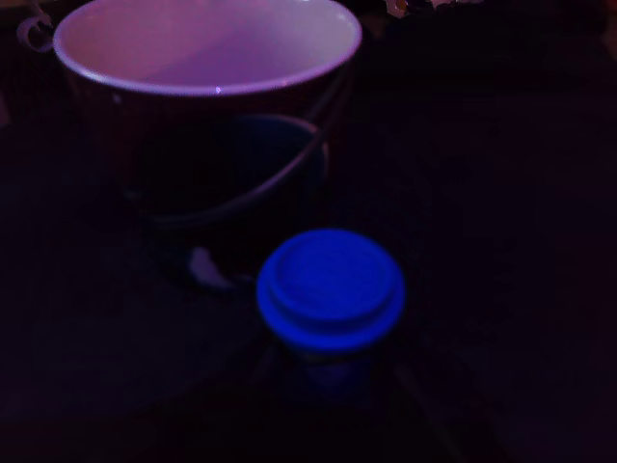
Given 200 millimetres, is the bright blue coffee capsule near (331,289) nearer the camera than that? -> Yes
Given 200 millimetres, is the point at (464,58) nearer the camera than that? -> No
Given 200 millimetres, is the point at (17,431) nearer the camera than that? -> Yes
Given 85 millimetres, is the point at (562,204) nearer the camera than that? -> No
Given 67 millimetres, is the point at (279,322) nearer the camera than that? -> No
